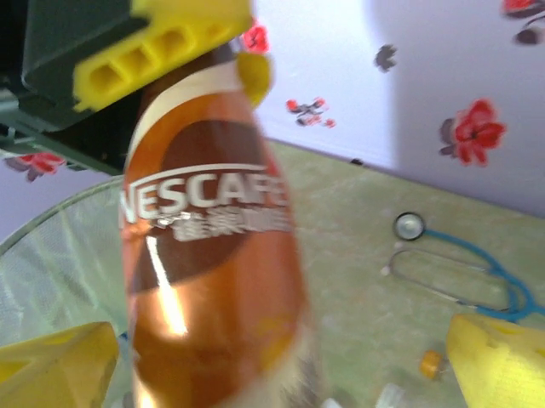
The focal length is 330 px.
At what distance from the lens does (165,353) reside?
0.084 meters

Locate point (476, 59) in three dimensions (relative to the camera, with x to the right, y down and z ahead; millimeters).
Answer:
(261, -189, 424)

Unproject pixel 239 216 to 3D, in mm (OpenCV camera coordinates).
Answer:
(-10, 3, 91)

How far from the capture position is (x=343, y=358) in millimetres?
436

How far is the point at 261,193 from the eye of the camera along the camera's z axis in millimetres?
97

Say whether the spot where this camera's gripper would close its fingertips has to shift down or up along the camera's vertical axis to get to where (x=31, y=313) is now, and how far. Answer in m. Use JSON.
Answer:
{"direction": "down", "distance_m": 0.072}

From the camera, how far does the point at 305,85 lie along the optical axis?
635mm

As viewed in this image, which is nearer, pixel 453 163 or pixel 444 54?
pixel 444 54

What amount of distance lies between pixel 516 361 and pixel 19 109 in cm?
14.2

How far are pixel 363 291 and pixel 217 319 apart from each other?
1.458 feet

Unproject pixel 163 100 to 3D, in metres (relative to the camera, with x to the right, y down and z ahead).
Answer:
(-0.035, -0.032, 0.103)

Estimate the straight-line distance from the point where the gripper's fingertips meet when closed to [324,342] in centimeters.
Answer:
40.0

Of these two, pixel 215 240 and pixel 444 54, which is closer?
pixel 215 240

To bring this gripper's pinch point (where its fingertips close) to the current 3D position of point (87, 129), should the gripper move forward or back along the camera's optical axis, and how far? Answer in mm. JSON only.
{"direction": "forward", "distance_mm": 41}

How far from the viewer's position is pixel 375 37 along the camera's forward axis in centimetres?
48.8

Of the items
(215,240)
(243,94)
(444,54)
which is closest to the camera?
(215,240)

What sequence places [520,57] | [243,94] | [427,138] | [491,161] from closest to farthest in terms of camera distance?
[243,94]
[520,57]
[491,161]
[427,138]

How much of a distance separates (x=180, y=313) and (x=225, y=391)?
2.2 centimetres

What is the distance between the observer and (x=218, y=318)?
0.084 m

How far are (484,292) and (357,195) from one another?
0.842 feet

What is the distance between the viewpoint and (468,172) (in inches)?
21.33

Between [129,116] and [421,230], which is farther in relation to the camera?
[421,230]

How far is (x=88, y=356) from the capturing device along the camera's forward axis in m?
0.082

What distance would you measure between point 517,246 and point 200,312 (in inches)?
21.36

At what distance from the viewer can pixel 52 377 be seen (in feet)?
0.229

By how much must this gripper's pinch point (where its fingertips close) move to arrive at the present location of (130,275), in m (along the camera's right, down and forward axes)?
(-0.043, -0.016, 0.002)
